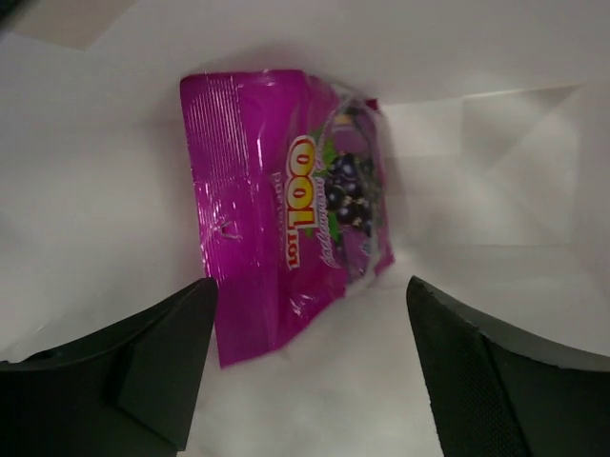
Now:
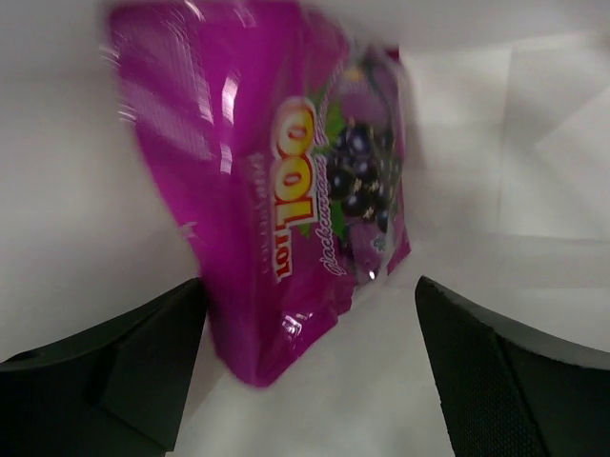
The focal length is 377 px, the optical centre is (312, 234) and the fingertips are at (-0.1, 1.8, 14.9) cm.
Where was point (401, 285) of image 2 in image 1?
[388, 286]
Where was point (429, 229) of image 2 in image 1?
[409, 243]
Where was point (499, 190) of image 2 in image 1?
[463, 208]
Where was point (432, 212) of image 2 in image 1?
[411, 229]
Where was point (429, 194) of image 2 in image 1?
[408, 214]
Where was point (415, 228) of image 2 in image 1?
[397, 242]
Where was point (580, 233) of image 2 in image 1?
[531, 241]
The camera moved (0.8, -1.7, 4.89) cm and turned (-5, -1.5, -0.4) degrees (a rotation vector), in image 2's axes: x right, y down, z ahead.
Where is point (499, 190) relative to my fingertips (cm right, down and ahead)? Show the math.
Same point in image 1: (463, 208)
Lens distortion: small, but the shift is too small to rely on once the turn is undone
Depth by eye ≈ 23.8 cm
Right of the camera ≈ 12.0 cm
Down from the camera ≈ -2.8 cm
Offset = (right, down, depth) - fingertips = (12.0, -2.8, 23.8) - (-0.1, 1.8, 14.9) = (12.1, -4.6, 8.9) cm
Between the fingers? no
